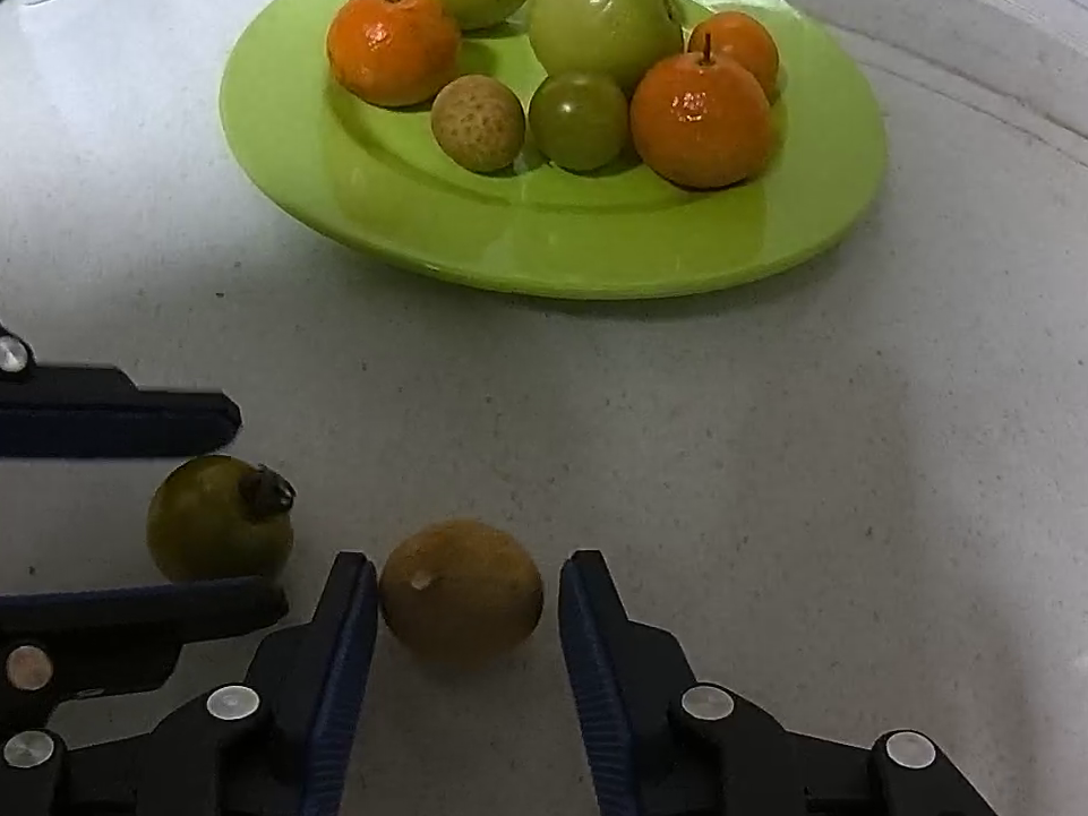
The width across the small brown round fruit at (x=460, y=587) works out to 3 centimeters.
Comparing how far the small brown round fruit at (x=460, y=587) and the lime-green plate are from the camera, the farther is the lime-green plate.
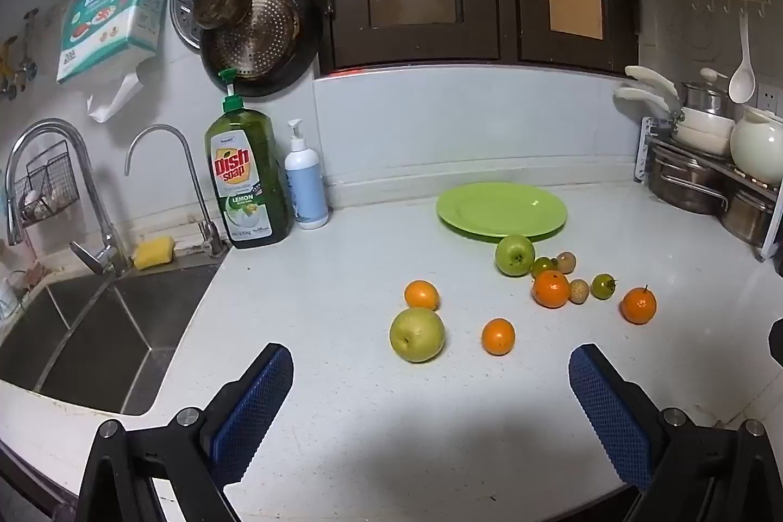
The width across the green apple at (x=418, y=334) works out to 5 centimeters.
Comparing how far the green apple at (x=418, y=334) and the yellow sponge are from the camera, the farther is the yellow sponge.
